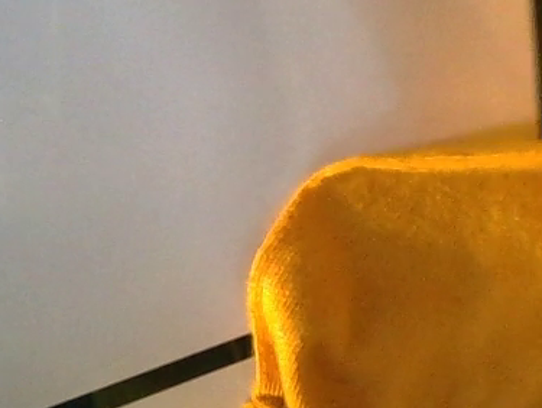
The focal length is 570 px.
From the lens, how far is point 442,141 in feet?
0.270

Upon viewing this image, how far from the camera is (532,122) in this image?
85 mm

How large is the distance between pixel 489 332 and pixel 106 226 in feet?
0.205

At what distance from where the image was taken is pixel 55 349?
0.075 metres

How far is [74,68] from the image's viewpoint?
6.9 cm

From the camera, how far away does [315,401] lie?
0.080 metres

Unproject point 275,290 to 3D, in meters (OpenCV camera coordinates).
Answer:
(0.001, 0.012, 0.078)

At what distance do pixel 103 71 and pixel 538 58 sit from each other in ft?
0.197

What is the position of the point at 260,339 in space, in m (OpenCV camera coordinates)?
(-0.001, 0.019, 0.080)

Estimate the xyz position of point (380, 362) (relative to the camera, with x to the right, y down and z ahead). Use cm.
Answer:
(1.7, 2.5, 8.7)

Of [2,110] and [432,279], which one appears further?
[432,279]

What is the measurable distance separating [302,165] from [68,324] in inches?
1.48

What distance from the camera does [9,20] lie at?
66 millimetres

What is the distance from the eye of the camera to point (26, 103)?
68 mm

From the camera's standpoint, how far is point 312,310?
0.080 m

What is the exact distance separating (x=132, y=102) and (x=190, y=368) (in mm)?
37

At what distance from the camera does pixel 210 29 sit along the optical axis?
7.1cm
